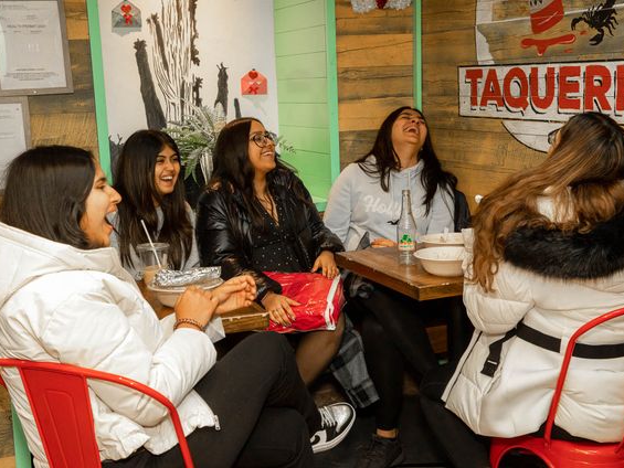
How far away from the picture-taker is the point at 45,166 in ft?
6.66

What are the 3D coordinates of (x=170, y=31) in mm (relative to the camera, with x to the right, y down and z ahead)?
(-821, -1177, 4453)

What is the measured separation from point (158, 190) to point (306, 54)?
1440mm

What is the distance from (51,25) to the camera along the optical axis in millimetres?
3419

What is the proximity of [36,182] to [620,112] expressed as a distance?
231 centimetres

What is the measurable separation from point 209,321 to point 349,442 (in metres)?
1.32

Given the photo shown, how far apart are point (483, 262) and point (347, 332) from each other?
1.38 meters

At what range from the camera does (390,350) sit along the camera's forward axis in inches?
127

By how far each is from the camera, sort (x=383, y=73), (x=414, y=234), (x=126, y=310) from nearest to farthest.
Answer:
1. (x=126, y=310)
2. (x=414, y=234)
3. (x=383, y=73)

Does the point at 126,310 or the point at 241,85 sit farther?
the point at 241,85

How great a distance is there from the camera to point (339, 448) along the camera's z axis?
11.1 ft

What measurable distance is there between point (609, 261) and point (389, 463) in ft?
4.87

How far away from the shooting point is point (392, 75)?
4348 millimetres

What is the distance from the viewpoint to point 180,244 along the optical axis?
3406 millimetres

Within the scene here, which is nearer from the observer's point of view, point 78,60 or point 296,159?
point 78,60

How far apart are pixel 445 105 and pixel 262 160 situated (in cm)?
124

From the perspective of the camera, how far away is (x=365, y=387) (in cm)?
352

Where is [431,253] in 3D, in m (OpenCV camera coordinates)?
(0.46, 0.07, 2.97)

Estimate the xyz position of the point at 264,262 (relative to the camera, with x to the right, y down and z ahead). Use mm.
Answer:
(-219, 130, 3535)

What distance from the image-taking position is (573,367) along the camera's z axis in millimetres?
2163

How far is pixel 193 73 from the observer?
4.56 m

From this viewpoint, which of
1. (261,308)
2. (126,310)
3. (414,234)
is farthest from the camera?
(414,234)

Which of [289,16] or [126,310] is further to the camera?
[289,16]
